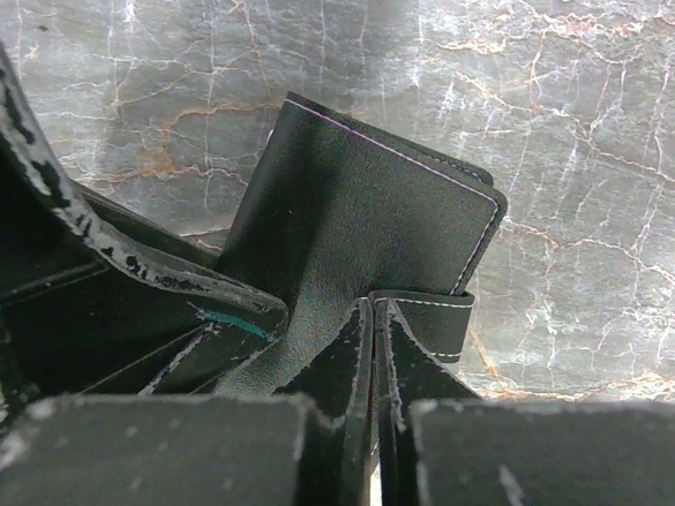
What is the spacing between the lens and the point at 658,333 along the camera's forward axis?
0.169 m

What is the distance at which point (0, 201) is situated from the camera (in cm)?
6.6

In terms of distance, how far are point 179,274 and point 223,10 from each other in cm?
10.8

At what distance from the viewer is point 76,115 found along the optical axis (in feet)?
0.573

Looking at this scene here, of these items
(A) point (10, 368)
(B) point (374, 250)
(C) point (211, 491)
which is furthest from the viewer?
(B) point (374, 250)

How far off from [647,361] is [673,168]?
0.227 ft

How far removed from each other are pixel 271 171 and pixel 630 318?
135 millimetres

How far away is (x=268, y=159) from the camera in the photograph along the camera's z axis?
0.541 ft

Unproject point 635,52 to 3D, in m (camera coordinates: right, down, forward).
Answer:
(0.101, -0.068, 0.159)

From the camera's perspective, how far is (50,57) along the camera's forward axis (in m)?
0.173

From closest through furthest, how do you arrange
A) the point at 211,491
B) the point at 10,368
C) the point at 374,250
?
the point at 211,491, the point at 10,368, the point at 374,250

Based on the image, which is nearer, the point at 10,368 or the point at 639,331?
the point at 10,368

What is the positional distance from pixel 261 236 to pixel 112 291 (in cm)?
7.3

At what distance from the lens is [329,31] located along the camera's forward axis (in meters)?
0.166

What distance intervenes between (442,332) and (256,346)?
0.058m

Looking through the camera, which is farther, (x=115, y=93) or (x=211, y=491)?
(x=115, y=93)

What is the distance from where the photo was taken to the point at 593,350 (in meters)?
0.171

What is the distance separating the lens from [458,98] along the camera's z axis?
16.5 cm

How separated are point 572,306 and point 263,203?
4.44 inches

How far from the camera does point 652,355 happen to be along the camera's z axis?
170mm

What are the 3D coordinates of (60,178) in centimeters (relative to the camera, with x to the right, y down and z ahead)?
(-3.4, -0.9, 6.4)

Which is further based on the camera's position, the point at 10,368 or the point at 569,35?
the point at 569,35

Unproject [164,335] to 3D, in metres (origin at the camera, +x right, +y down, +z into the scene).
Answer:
(-0.038, 0.018, 0.114)
